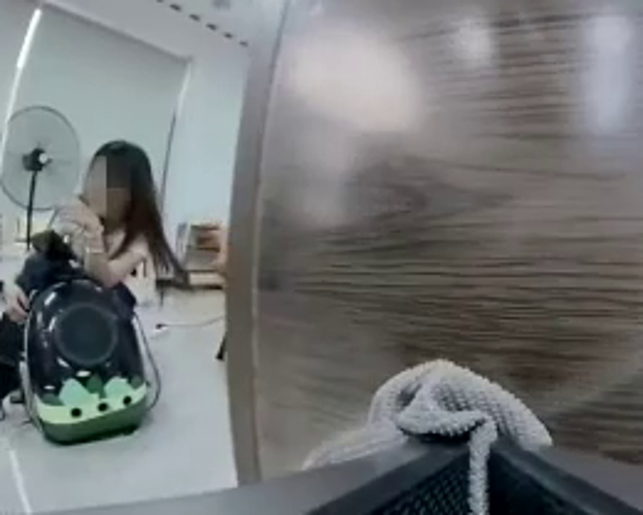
Of the surface at x=179, y=427 and the surface at x=216, y=313, which lies nearer to the camera? Reply in plain English. -> Going with the surface at x=179, y=427.
Next: the surface at x=174, y=154 or the surface at x=149, y=303, which is closer to the camera? Reply in plain English. -> Closer: the surface at x=149, y=303
Give an estimate of the distance between the surface at x=181, y=427 and the surface at x=211, y=196. Answer in m. Reply in plain English. -> Close to 3.73 m.
Which lies at the greater depth: the surface at x=181, y=427 or the surface at x=161, y=70? Reply in plain English. -> That would be the surface at x=161, y=70.
How much distance lies between the surface at x=216, y=313 and the surface at x=161, y=70, point to point in m? Reply in plain English. -> Around 2.86 m.
